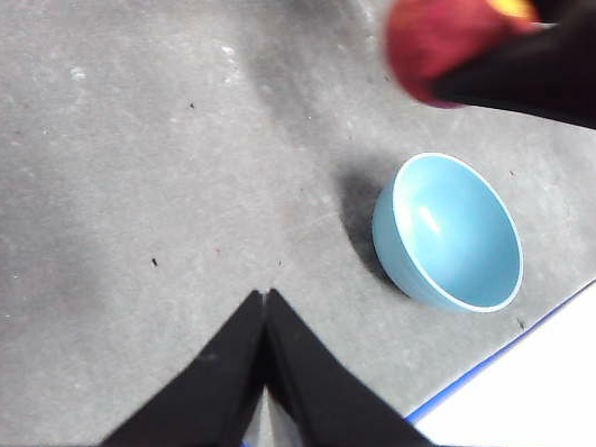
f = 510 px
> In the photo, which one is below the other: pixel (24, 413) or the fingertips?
Pixel (24, 413)
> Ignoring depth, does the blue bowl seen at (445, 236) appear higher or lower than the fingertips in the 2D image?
Higher
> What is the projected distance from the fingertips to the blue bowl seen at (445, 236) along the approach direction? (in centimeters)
27.8 cm
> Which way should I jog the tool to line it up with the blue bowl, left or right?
Right
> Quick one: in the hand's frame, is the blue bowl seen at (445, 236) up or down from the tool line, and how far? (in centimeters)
Down 12.2 cm
